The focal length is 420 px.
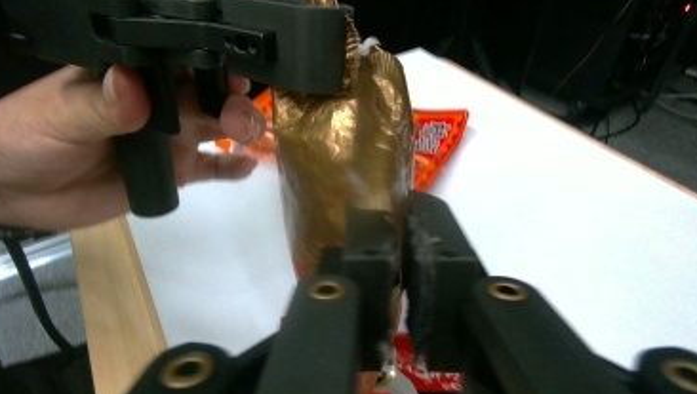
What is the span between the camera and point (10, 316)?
1074 millimetres

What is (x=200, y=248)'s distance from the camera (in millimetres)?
389

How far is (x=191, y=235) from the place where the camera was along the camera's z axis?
0.402 meters

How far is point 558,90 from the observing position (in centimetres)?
152.3

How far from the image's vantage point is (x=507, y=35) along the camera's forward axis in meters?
1.468

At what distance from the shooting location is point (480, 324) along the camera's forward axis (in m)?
0.066

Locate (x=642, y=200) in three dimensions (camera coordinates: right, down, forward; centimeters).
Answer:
(29.8, 0.4, 41.5)

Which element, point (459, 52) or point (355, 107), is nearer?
point (355, 107)

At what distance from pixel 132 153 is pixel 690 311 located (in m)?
0.409

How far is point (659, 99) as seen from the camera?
1742 millimetres

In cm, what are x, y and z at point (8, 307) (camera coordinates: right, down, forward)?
(-90.4, 29.4, 109.2)

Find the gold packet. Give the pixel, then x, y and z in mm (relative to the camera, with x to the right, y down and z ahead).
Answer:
(339, 151), at (-2, -11, 104)

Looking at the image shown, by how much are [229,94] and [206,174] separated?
0.075 meters

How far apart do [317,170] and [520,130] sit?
1.529 ft

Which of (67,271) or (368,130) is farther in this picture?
(67,271)

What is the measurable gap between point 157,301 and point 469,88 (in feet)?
1.571

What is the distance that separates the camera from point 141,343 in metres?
0.339

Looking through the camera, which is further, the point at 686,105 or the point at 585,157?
the point at 686,105
